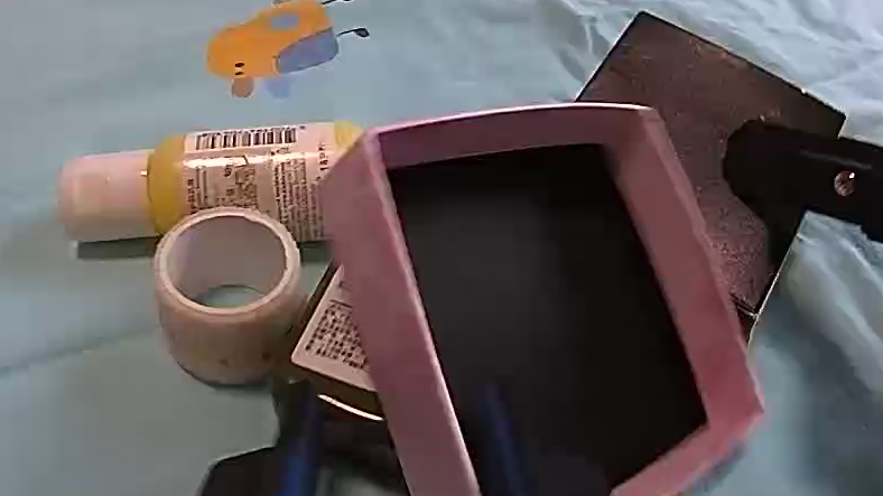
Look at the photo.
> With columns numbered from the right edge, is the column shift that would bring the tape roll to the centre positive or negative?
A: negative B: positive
A
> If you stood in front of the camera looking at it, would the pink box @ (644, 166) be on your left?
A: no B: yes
B
